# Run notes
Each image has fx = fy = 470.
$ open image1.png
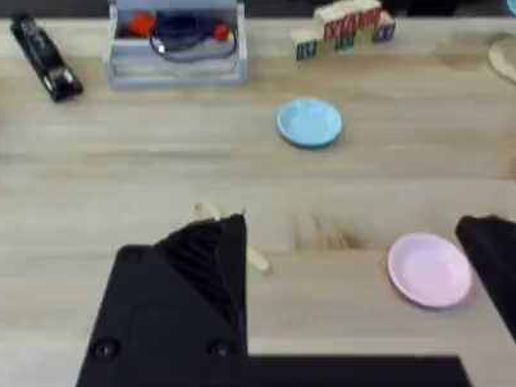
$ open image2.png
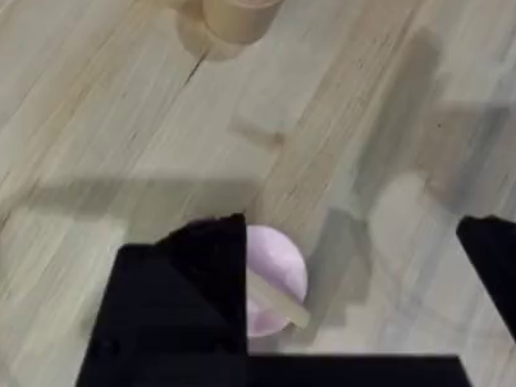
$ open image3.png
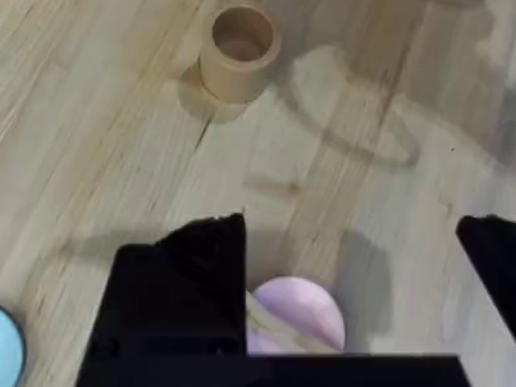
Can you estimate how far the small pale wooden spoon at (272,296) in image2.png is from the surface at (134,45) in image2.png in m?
0.215

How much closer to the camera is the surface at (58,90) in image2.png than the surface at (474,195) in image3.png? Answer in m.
0.054

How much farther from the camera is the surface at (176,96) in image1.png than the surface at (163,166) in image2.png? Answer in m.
0.256

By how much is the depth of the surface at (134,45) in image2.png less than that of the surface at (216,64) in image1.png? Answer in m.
0.238

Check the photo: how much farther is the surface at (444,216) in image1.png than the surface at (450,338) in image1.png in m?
0.076

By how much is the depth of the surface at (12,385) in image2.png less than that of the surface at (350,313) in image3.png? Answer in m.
0.049

